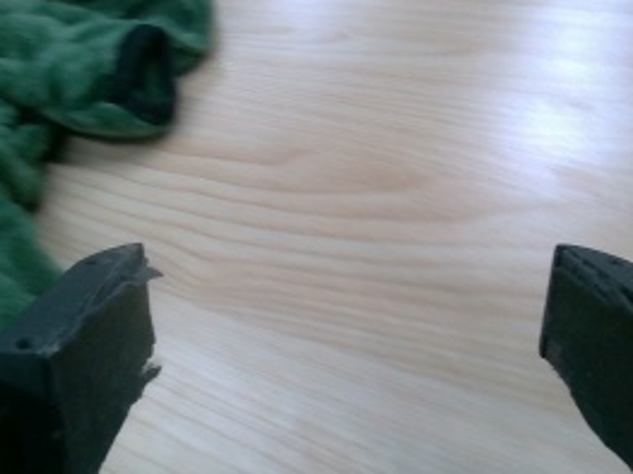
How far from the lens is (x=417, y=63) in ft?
0.867

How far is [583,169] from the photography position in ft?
0.675

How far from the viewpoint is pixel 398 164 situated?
0.703ft

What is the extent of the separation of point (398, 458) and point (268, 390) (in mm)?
41

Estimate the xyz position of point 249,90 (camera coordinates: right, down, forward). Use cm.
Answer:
(-3.3, -7.2, 25.9)

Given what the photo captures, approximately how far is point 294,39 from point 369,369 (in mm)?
202

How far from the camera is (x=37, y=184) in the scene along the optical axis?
0.214m

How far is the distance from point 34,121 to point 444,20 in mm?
216

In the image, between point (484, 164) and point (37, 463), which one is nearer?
point (37, 463)

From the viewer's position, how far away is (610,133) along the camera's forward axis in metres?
0.219

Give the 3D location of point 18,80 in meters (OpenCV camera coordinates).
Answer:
(-0.127, -0.067, 0.219)

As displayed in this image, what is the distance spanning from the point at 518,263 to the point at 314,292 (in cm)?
7.0

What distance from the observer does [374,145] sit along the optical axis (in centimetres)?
22.4

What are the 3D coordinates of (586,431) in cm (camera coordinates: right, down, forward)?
(7.2, 5.2, 14.0)

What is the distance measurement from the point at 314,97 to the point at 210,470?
0.173m

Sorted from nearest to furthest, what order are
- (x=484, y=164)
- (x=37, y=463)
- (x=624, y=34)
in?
(x=37, y=463)
(x=484, y=164)
(x=624, y=34)

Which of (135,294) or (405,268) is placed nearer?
(135,294)

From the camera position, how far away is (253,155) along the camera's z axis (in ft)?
0.736

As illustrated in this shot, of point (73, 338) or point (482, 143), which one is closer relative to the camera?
point (73, 338)

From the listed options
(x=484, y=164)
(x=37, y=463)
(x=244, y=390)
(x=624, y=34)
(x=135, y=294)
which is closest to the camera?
(x=37, y=463)

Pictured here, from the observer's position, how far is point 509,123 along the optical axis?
227 mm

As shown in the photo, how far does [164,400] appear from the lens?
15.2 cm

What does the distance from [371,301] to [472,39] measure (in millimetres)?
174
